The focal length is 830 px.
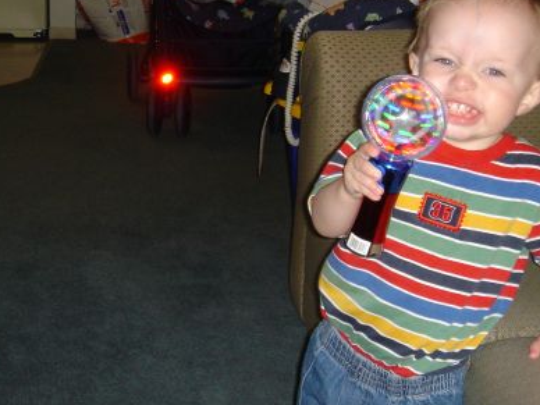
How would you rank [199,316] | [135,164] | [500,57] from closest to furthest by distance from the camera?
[500,57] < [199,316] < [135,164]

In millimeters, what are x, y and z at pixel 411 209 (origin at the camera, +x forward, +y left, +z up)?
(993, -166, -8)

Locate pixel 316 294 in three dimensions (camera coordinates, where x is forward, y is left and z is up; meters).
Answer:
(1.64, -0.09, -0.18)

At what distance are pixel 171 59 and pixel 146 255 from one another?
1024 millimetres

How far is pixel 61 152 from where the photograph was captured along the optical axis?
300cm

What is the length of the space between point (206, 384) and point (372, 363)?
71 centimetres

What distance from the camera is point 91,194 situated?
8.61 feet

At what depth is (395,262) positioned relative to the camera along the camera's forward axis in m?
0.99

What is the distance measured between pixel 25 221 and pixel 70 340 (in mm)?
698

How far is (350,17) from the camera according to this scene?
1.81 meters

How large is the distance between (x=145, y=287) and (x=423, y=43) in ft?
4.07

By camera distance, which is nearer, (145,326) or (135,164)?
(145,326)

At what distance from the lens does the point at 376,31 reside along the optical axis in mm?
1548

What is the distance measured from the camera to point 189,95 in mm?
3166

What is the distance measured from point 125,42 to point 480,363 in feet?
14.1

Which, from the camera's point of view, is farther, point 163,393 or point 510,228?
point 163,393

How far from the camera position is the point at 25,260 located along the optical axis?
215 centimetres

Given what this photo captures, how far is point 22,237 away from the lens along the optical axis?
229cm

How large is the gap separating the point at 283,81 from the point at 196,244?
510 mm

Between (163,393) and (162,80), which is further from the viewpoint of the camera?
(162,80)

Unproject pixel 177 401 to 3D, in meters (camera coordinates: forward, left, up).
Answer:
(1.60, 0.18, -0.38)

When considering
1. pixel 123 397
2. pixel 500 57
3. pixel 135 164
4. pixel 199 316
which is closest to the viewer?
pixel 500 57

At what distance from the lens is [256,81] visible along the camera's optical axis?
10.00 feet
